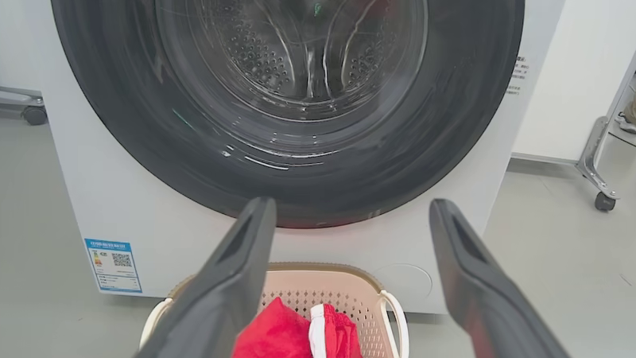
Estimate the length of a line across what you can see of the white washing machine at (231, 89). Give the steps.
Actual span ≈ 54.5 cm
Endpoints: (43, 89), (529, 89)
Span in the image = 529 - 43 = 486 px
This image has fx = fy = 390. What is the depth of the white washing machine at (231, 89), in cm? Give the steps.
Distance = focal length · actual span / span in the image = 390 · 54.5 / 486 = 43.7 cm
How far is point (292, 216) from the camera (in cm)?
47.3
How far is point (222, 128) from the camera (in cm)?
45.0
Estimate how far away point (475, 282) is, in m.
0.076
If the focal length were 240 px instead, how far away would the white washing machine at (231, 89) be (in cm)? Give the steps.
Distance = focal length · actual span / span in the image = 240 · 54.5 / 486 = 26.9 cm
